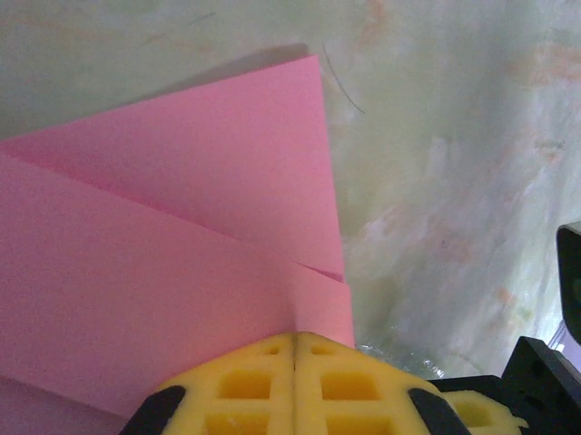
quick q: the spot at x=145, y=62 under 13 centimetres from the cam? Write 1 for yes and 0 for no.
1
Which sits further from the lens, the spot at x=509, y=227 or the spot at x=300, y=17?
the spot at x=509, y=227
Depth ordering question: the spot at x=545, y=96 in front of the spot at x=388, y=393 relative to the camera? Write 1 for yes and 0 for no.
0
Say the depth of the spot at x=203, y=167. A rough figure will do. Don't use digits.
six centimetres
